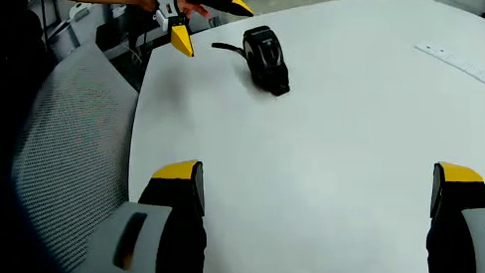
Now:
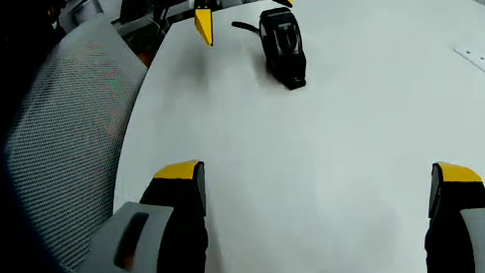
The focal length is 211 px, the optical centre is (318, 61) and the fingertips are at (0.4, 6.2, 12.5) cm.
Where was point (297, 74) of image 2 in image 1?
[282, 82]
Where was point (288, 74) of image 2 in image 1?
[274, 82]
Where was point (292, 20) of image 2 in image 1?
[273, 36]
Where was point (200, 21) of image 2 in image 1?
[179, 36]
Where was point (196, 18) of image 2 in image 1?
[173, 36]
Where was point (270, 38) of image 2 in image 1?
[256, 53]
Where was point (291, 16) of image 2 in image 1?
[271, 33]
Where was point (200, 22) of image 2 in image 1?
[179, 37]
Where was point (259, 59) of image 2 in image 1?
[245, 73]
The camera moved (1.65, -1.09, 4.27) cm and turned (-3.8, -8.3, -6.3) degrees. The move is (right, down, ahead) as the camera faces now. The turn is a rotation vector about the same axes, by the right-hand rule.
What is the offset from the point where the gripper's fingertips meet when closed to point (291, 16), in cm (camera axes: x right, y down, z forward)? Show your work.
Match in image 1: (271, 33)
Lens distortion: small
With the camera's turn undone = (271, 33) rotated by (3.8, 8.3, 6.3) degrees = (306, 16)
Parallax in x = 306 - 291 = 15 px
Pixels from centre = 306 - 318 = -12 px
Depth = (focal length * move right - pixels from centre * move ahead) / parallax = (211 * 1.65 - (-12) * 4.27) / 15 = (348.15 - (-51.24)) / 15 = 399.39 / 15 = 26.6 cm
Right of the camera ~ -3.5 cm
Down from the camera ~ -5.9 cm
Offset = (right, down, depth) - fingertips = (-3.5, -5.9, 26.6) - (0.4, 6.2, 12.5) = (-3.9, -12.1, 14.1) cm
Between the fingers? no
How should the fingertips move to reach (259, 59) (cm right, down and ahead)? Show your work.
Match in image 1: (245, 73)
Lens distortion: too large to triangulate
Estimated depth ~ 32.6 cm
Right of the camera ~ -9.3 cm
Down from the camera ~ -0.4 cm
Offset = (right, down, depth) - fingertips = (-9.3, -0.4, 32.6) - (0.4, 6.2, 12.5) = (-9.7, -6.6, 20.1) cm
Between the fingers? no
